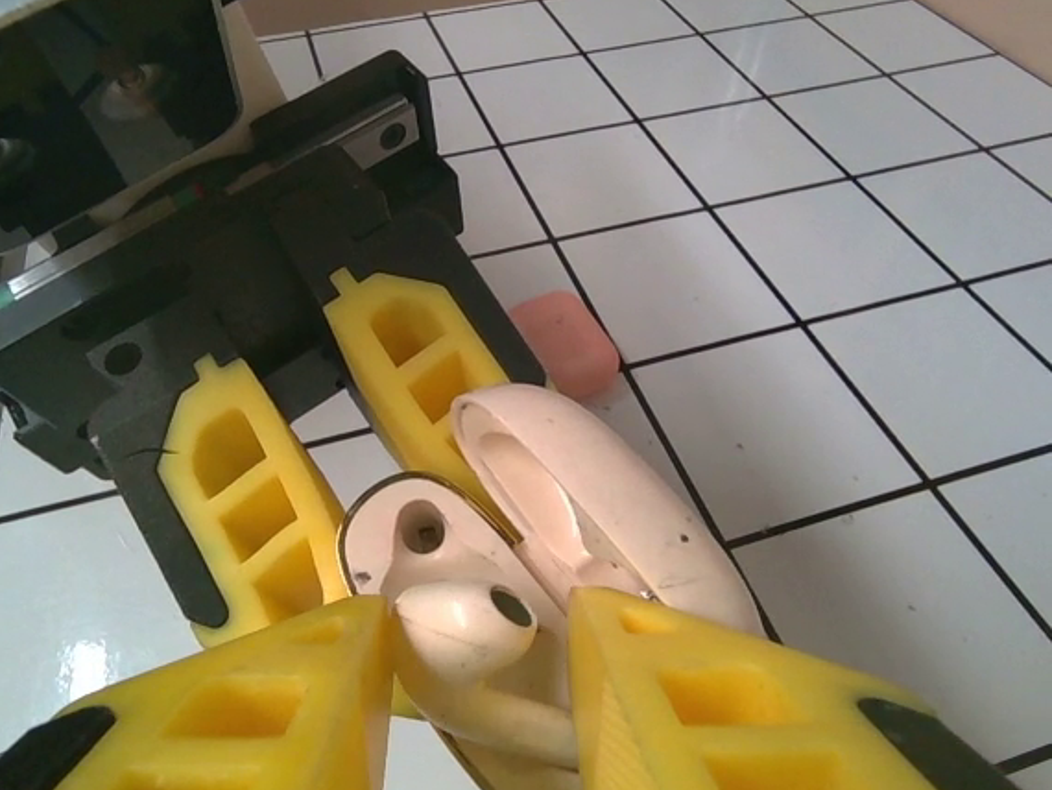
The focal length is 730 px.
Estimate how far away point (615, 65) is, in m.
0.55
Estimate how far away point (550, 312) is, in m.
0.36
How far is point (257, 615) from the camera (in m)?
0.11
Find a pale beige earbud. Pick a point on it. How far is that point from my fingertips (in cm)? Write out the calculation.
Where the fingertips would meet: pixel (477, 629), depth ≈ 9.3 cm
Pale beige earbud: pixel (464, 628), depth ≈ 8.8 cm
Forward = object depth - fingertip depth = 8.8 - 9.3 = -0.5 cm
Right of the fingertips ≈ -0.2 cm
Down from the fingertips ≈ -0.2 cm
Straight-line distance = √(forward² + right² + down²) = √((-0.5)² + (-0.2)² + (-0.2)²) = 0.6 cm
